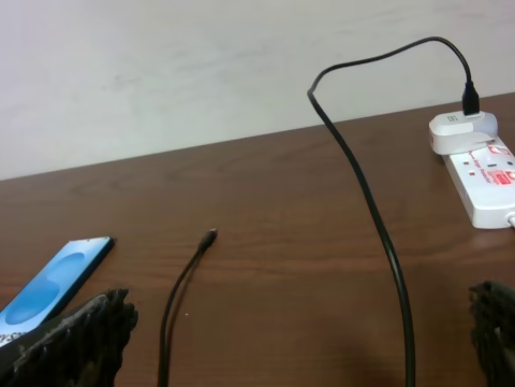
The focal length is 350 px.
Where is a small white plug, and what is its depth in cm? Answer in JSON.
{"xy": [461, 133], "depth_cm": 37.9}
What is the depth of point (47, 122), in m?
0.67
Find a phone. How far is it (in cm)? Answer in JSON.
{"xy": [49, 290], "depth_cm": 38.1}
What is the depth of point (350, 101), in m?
0.59
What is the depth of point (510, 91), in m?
0.55
